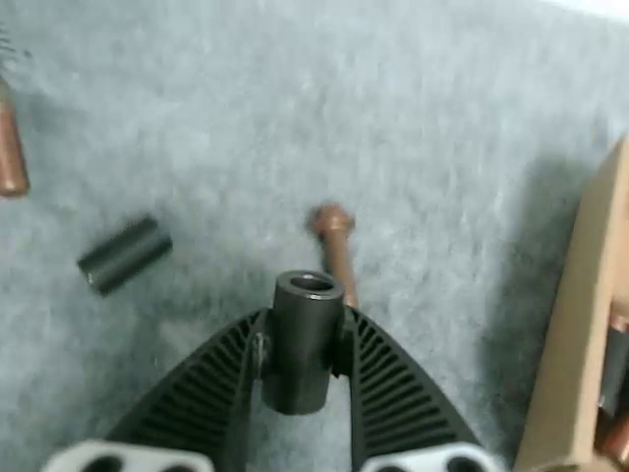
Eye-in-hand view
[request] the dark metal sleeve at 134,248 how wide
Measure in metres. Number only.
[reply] 0.016
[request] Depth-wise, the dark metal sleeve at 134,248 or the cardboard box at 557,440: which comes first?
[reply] cardboard box
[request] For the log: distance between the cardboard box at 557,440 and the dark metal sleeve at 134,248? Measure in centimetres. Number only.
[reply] 16.1
